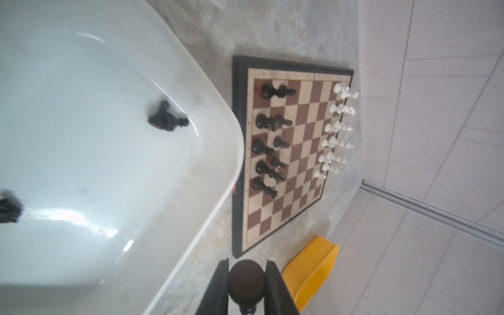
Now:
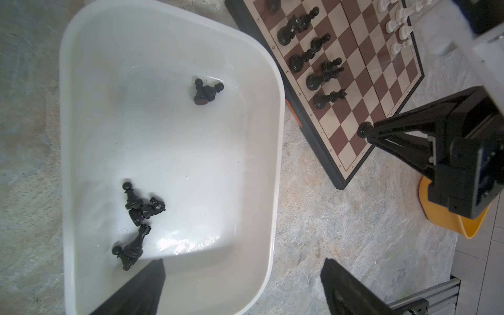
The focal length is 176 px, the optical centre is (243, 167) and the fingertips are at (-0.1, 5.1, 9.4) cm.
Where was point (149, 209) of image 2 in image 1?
out of view
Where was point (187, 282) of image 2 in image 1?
out of view
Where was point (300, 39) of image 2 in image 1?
[269, 130]
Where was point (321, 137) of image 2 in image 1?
[243, 210]
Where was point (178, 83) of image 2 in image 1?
[139, 89]
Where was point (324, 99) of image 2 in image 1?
[261, 186]
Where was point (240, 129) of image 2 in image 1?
[180, 171]
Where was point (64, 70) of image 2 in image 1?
out of view
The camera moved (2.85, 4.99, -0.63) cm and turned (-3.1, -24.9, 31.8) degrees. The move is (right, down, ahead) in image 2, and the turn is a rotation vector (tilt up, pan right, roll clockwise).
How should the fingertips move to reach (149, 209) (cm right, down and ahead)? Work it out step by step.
Match in image 1: out of view, so can't triangulate
Depth ≈ 18.0 cm
Right of the camera ≈ -9.5 cm
Down from the camera ≈ 4.0 cm
From the fingertips = (right, down, depth) - fingertips = (-9.5, 4.0, 18.0) - (-0.1, 5.1, 9.4) = (-9.4, -1.1, 8.6) cm
Between the fingers? no
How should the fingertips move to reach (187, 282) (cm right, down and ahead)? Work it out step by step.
Match in image 1: out of view, so can't triangulate
Depth ≈ 20.1 cm
Right of the camera ≈ -6.3 cm
Down from the camera ≈ 12.2 cm
From the fingertips = (right, down, depth) - fingertips = (-6.3, 12.2, 20.1) - (-0.1, 5.1, 9.4) = (-6.2, 7.1, 10.7) cm
Between the fingers? no
